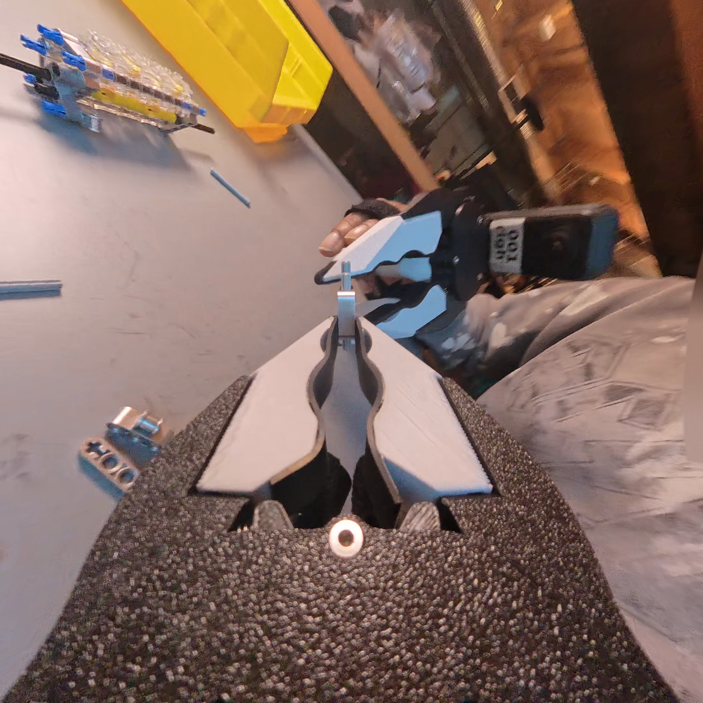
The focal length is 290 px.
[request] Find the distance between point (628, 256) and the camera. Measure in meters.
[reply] approximately 4.784 meters
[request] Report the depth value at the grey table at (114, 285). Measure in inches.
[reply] approximately 5.8 inches
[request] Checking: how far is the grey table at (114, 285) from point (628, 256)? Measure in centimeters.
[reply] approximately 671.4 centimeters
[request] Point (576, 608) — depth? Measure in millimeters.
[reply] approximately 47 millimeters
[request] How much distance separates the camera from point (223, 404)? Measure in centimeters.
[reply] approximately 8.3 centimeters
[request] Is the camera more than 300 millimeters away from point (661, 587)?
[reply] no
